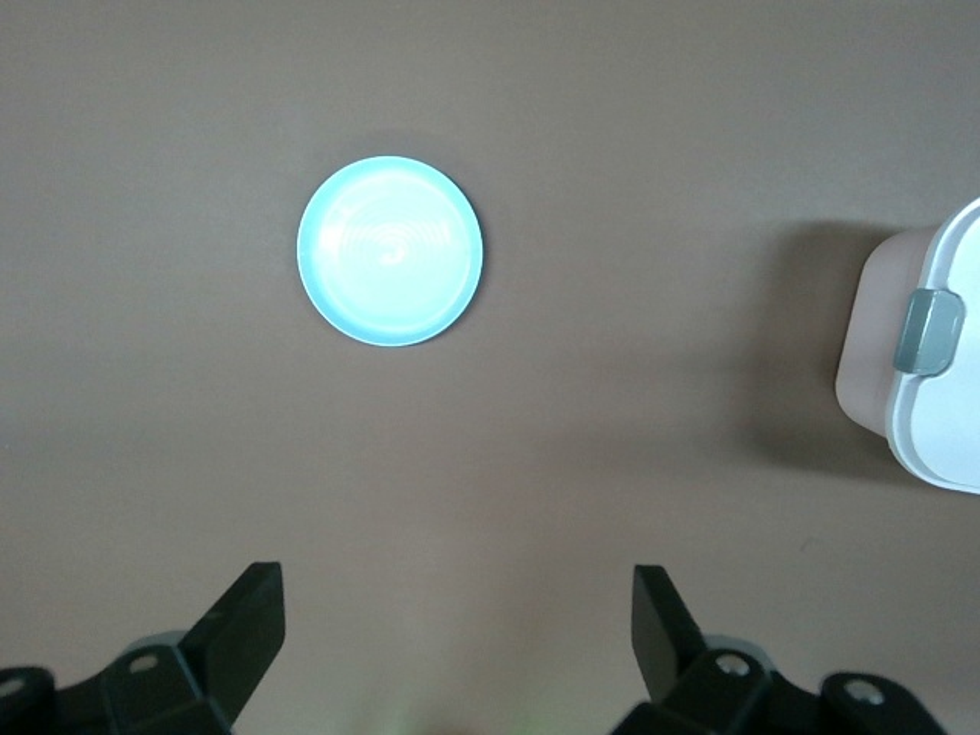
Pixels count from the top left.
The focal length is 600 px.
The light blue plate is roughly 0.18 metres across.
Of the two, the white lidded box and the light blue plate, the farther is the light blue plate.
